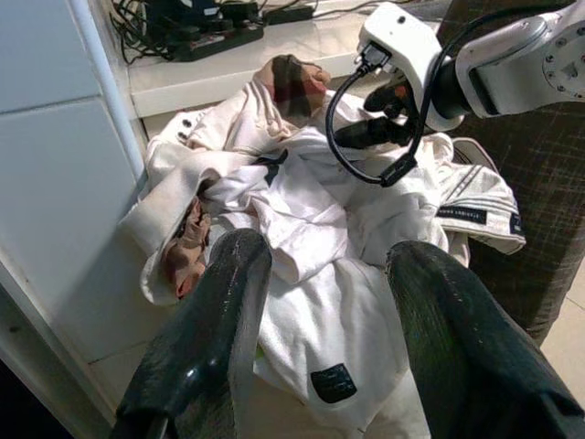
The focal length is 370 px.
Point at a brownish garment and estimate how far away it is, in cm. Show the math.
Location: (181, 262)
Edge pixels: (171, 282), (209, 216)
Size in the image = √((209 - 171)² + (282 - 216)²) = 76 px
Actual size ≈ 6.3 cm
Depth = focal length · actual size / size in the image = 370 · 6.3 / 76 = 30.7 cm
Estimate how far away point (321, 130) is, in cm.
40.7
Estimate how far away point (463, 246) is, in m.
0.375
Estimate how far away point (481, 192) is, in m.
0.382
